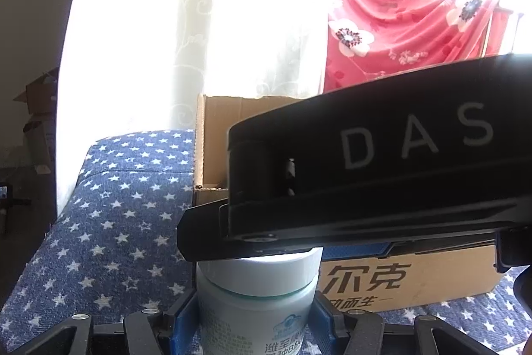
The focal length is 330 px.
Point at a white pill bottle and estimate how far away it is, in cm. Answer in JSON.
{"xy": [254, 303], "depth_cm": 10.7}
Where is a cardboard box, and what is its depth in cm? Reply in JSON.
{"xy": [407, 280], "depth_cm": 22.7}
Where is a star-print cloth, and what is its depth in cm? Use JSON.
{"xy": [107, 261], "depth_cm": 25.7}
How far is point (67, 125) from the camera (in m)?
0.329
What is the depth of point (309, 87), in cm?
111.5
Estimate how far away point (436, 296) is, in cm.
25.1
